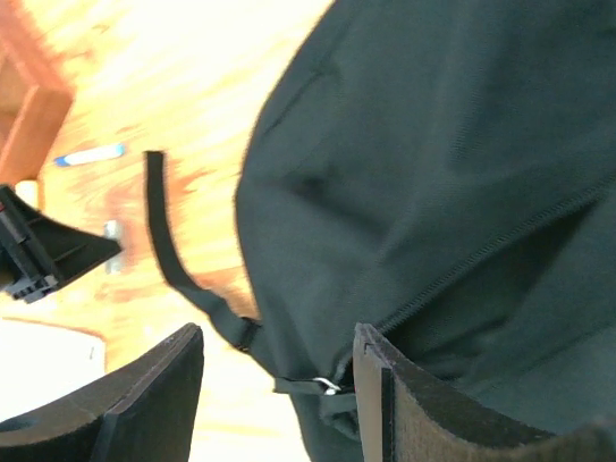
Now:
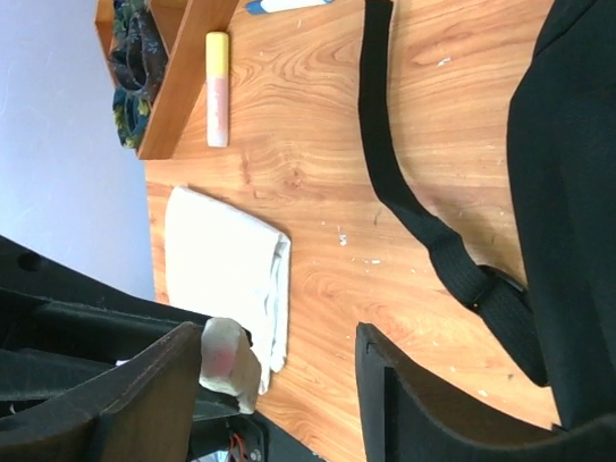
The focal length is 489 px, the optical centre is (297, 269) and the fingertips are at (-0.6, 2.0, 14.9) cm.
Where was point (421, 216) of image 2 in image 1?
[198, 291]
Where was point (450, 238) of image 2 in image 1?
[220, 302]
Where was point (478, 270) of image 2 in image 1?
[240, 320]
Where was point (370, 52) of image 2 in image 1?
[152, 187]
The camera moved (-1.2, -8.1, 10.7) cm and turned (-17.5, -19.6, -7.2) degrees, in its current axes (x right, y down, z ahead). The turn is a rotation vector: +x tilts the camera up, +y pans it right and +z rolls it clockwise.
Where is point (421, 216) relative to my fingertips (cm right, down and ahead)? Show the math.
Same point in image 1: (198, 291)
Lens distortion: small
Without the rotation = (198, 291) rotated by (17.5, 19.6, 7.2) degrees = (375, 136)
Parallax in y = 136 - 216 = -80 px
Pixels from centre = 136 - 269 = -133 px
Depth = (focal length * move down - pixels from centre * move ahead) / parallax = (489 * (-8.1) - (-133) * 10.7) / (-80) = (-3960.9 - (-1423.1)) / (-80) = -2537.8 / (-80) = 31.7 cm
Right of the camera = (x - centre x) * depth / focal length = (421 - 297) * 31.7 / 489 = 8.0 cm
Down from the camera = (y - centre y) * depth / focal length = (216 - 269) * 31.7 / 489 = -3.4 cm
From the fingertips = (right, down, depth) - fingertips = (8.0, -3.4, 31.7) - (-0.6, 2.0, 14.9) = (8.6, -5.4, 16.8) cm
Would closing now pinch that exact spot? no
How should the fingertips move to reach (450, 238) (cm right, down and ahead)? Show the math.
Same point in image 1: (220, 302)
Lens distortion: small
Without the rotation = (220, 302) rotated by (17.5, 19.6, 7.2) degrees = (396, 150)
Parallax in y = 150 - 238 = -88 px
Pixels from centre = 150 - 269 = -119 px
Depth = (focal length * move down - pixels from centre * move ahead) / parallax = (489 * (-8.1) - (-119) * 10.7) / (-88) = (-3960.9 - (-1273.3)) / (-88) = -2687.6 / (-88) = 30.5 cm
Right of the camera = (x - centre x) * depth / focal length = (450 - 297) * 30.5 / 489 = 9.5 cm
Down from the camera = (y - centre y) * depth / focal length = (238 - 269) * 30.5 / 489 = -1.9 cm
From the fingertips = (right, down, depth) - fingertips = (9.5, -1.9, 30.5) - (-0.6, 2.0, 14.9) = (10.1, -3.9, 15.6) cm
Would closing now pinch that exact spot? no
